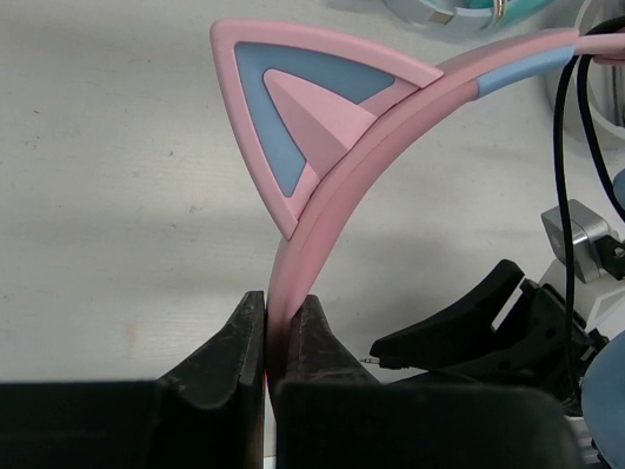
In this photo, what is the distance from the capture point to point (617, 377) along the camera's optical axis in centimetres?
17.1

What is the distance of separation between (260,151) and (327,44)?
0.028m

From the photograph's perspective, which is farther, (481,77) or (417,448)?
(481,77)

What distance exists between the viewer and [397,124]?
0.343 feet

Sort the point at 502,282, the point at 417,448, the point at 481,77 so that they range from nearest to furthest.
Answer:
1. the point at 417,448
2. the point at 481,77
3. the point at 502,282

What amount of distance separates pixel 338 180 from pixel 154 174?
0.272 m

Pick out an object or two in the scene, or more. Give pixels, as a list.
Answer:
- thin black cable [563,200]

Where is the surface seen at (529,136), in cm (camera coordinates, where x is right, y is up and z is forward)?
(21.9, 9.9, 47.4)

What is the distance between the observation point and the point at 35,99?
320 mm

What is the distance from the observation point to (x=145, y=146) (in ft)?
1.134

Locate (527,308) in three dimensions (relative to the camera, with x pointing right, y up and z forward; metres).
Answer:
(0.150, -0.051, 0.322)

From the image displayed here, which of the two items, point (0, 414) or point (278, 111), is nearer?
point (0, 414)

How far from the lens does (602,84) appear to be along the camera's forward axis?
507mm

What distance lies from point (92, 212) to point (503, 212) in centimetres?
37.3

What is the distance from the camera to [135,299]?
1.125 feet

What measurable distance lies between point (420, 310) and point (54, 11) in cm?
37.8

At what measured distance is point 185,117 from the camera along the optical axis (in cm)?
35.6

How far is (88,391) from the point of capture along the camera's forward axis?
0.113 feet
